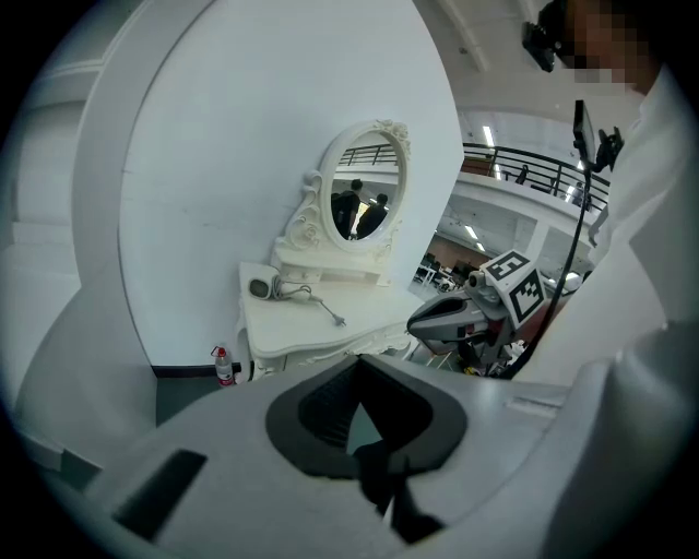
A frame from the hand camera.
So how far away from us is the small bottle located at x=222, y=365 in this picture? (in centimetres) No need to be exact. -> 66
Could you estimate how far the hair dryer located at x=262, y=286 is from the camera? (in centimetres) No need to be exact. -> 44
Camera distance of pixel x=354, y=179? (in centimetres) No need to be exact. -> 74
